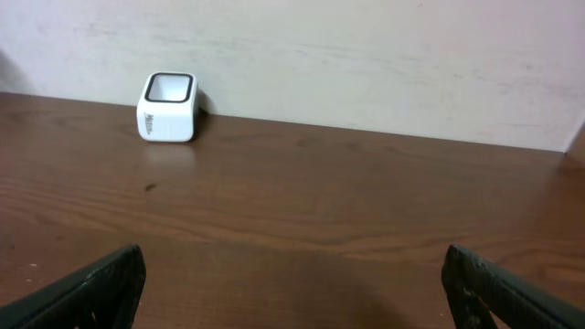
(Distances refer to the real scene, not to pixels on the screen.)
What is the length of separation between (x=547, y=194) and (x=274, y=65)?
0.50m

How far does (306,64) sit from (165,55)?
270 millimetres

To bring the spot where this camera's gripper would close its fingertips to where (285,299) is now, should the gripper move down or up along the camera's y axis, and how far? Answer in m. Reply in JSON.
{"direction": "down", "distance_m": 0.090}

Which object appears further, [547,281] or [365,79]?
[365,79]

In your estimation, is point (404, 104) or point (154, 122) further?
point (404, 104)

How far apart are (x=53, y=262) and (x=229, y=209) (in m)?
0.18

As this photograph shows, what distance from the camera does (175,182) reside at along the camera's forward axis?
40.6 cm

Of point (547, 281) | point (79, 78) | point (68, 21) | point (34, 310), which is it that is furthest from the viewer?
point (79, 78)

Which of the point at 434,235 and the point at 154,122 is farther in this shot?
the point at 154,122

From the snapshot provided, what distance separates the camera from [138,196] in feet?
1.23

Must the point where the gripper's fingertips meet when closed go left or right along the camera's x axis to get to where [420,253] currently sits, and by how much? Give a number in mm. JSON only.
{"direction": "right", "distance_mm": 148}

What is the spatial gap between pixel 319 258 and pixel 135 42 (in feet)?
1.71

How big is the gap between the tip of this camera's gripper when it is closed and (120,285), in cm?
5.0

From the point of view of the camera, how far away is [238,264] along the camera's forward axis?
0.984 feet

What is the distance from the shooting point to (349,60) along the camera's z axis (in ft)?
1.77

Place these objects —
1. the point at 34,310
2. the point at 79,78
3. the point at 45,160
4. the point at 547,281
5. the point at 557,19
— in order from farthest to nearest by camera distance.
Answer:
1. the point at 79,78
2. the point at 557,19
3. the point at 45,160
4. the point at 547,281
5. the point at 34,310

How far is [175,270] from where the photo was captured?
285 mm

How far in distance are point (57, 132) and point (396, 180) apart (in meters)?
0.57

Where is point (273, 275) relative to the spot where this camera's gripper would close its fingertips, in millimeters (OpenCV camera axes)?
(-16, 76, 197)

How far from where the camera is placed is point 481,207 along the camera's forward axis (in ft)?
1.38

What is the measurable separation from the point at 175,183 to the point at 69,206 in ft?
0.40

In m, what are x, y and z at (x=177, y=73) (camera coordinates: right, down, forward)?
(-0.201, -0.161, 0.531)

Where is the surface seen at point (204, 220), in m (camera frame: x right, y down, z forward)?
(-0.101, 0.068, 0.349)

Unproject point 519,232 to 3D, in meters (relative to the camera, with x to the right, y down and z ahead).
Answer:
(0.298, 0.090, 0.381)

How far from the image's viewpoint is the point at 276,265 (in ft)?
0.99

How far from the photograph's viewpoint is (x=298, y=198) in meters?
0.40

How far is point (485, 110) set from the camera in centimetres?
56.8
